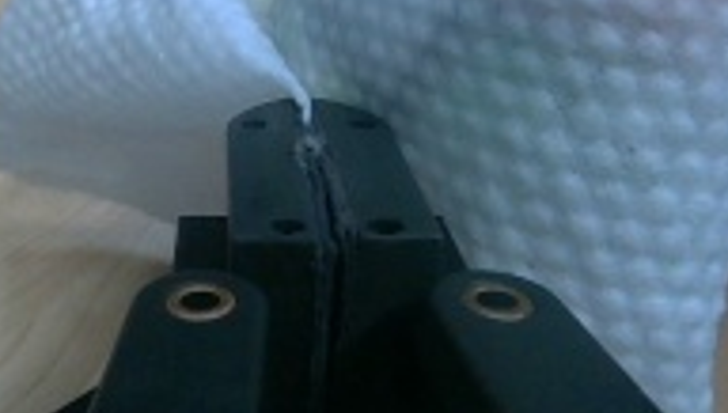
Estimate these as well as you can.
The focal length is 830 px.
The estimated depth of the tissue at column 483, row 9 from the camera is 9 cm.
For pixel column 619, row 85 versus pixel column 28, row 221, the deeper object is pixel column 28, row 221.
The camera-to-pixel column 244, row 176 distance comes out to 9 cm.
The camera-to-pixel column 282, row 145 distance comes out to 10 cm.
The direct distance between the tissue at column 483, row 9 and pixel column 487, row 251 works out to 3 cm.
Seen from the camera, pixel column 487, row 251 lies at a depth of 10 cm.
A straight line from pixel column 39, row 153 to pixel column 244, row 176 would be 9 cm long.
